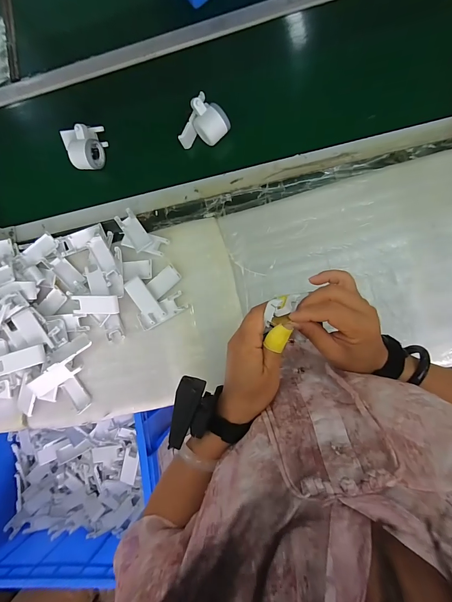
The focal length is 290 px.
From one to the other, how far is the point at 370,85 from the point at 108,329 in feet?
2.44

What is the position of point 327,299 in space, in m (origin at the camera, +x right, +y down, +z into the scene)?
(0.103, -0.001, 0.298)

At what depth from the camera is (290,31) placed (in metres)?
0.66

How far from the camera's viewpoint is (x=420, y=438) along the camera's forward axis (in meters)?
0.24

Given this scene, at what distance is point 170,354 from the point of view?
0.60 meters

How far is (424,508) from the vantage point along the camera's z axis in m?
0.19

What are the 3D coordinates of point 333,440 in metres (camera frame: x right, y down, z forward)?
(0.093, 0.122, 0.257)

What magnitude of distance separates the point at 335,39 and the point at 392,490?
825 millimetres

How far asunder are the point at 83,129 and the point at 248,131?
1.281 feet

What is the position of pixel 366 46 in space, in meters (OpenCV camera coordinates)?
(0.289, -0.526, 0.609)

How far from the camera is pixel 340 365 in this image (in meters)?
0.32

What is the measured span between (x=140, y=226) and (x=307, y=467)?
1.726 feet

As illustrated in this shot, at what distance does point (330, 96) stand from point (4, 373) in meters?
0.91

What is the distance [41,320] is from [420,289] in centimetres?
74.3

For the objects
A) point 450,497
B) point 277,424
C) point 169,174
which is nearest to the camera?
point 450,497

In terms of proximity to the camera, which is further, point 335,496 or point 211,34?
point 211,34

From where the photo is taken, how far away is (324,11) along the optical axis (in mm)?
628

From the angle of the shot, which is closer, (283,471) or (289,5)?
(283,471)

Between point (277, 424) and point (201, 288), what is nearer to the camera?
point (277, 424)

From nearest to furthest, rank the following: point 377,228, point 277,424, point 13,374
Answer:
point 277,424 < point 377,228 < point 13,374

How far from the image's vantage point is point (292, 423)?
0.28 metres

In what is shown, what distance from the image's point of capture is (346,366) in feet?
1.02

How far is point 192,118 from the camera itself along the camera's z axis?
1.940ft
